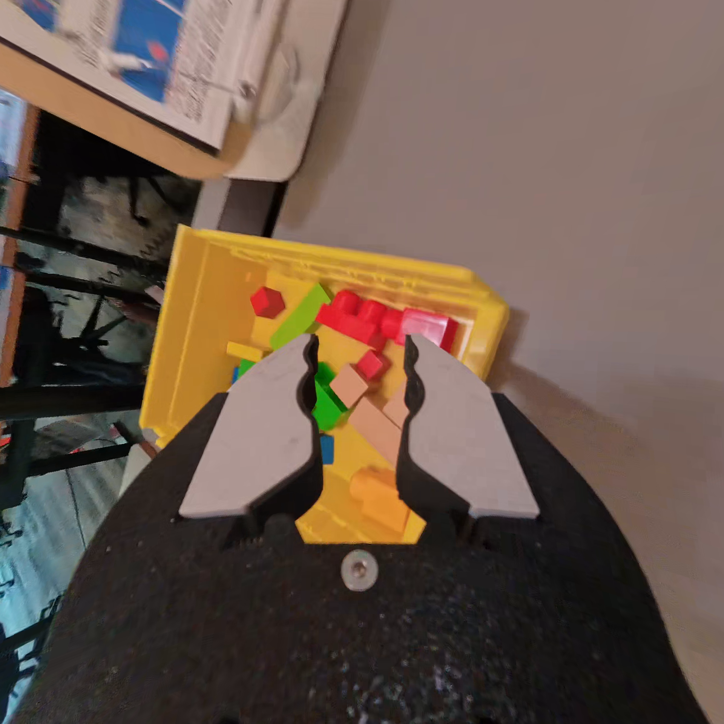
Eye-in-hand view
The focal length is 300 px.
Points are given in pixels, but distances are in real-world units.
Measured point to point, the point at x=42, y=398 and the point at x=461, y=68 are 69.1 cm apart.
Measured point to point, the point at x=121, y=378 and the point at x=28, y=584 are 295.6 cm apart.
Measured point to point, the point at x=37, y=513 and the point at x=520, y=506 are 442.0 cm apart.
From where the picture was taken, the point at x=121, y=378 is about 179.8 cm away.
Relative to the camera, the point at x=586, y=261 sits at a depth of 21.4 cm.
